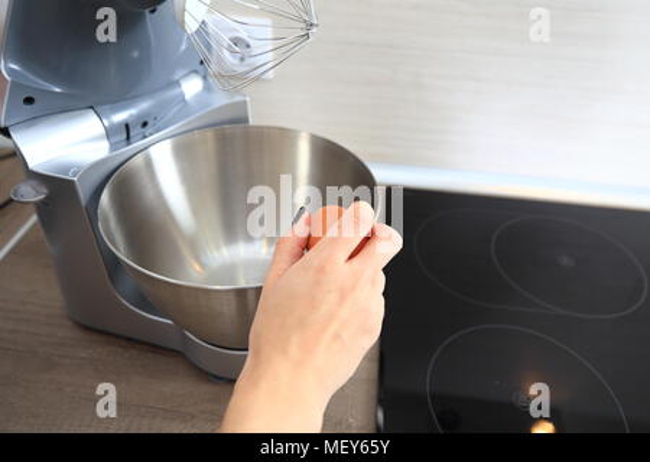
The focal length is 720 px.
How far does the brown egg near (325, 224) lie from the point of view of this shot in cm? Digits only.
Answer: 54.2
Can you tell how far the stainless steel mixing bowl near (211, 218) is from the camera in cm? Digits only.
Answer: 73.9
If I'm looking through this camera, how far away is pixel (330, 285) in cm? Digits only.
Answer: 50.7
For this image, determine the depth of pixel (494, 10). I need it in cm. Digits only.
Answer: 76.3
If you measured straight from the stainless steel mixing bowl near (211, 218) to the brown egg near (325, 224) with a ruler, what would you get in cm? Digits only.
Answer: 23.0
what's the real distance pixel (494, 10) to pixel (330, 285)
I need it in cm. Digits only.
Answer: 41.4
Could you estimate how far pixel (328, 98) is from the camera in cm? Digits only.
Answer: 85.5
